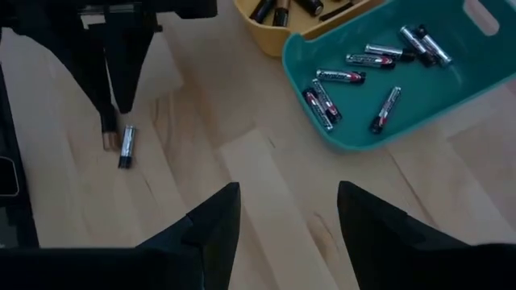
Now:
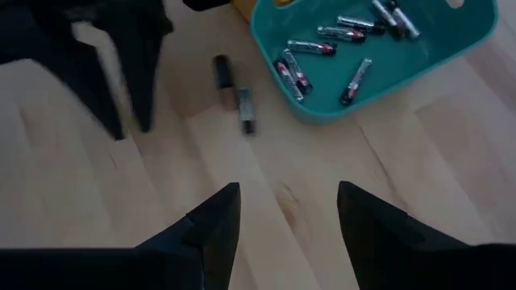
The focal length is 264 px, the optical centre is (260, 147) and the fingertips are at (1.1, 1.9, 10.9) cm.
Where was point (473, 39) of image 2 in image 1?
[513, 69]
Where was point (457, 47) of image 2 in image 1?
[494, 76]
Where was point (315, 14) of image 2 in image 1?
[343, 44]
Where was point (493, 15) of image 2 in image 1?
out of view
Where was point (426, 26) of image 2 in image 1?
[458, 53]
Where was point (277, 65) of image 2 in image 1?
[306, 95]
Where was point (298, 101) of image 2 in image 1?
[328, 131]
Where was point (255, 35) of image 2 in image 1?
[286, 67]
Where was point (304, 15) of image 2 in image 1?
[331, 47]
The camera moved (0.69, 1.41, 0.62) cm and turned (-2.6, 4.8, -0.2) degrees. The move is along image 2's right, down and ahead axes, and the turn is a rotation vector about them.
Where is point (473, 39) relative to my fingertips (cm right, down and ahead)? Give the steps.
Match in image 1: (513, 69)
Lens distortion: small
Without the rotation = (513, 69) rotated by (2.6, -4.8, 0.2) degrees = (477, 63)
Shift in y = 63 − 39 = 24 px
Pixels from centre = 63 − 147 = -84 px
Depth = (focal length × move down − pixels from centre × move ahead) ÷ shift = (264 × 1.41 − (-84) × 0.62) ÷ 24 = (372.24 − (-52.08)) ÷ 24 = 424.32 ÷ 24 = 17.7 cm
Right of the camera ≈ 14.5 cm
Down from the camera ≈ -7.3 cm
From the fingertips = (right, down, depth) − fingertips = (14.5, -7.3, 17.7) − (1.1, 1.9, 10.9) = (13.4, -9.2, 6.8) cm
Would the fingertips close on that exact spot? no
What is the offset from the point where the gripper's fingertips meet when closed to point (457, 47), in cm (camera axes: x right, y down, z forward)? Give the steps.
Match in image 1: (494, 76)
Lens distortion: small
Without the rotation = (494, 76) rotated by (2.6, -4.8, 0.2) degrees = (460, 69)
Shift in y = 69 − 47 = 22 px
Pixels from centre = 69 − 147 = -78 px
Depth = (focal length × move down − pixels from centre × move ahead) ÷ shift = (264 × 1.41 − (-78) × 0.62) ÷ 22 = (372.24 − (-48.36)) ÷ 22 = 420.6 ÷ 22 = 19.1 cm
Right of the camera ≈ 14.5 cm
Down from the camera ≈ -7.3 cm
From the fingertips = (right, down, depth) − fingertips = (14.5, -7.3, 19.1) − (1.1, 1.9, 10.9) = (13.4, -9.2, 8.2) cm
Would the fingertips close on that exact spot? no
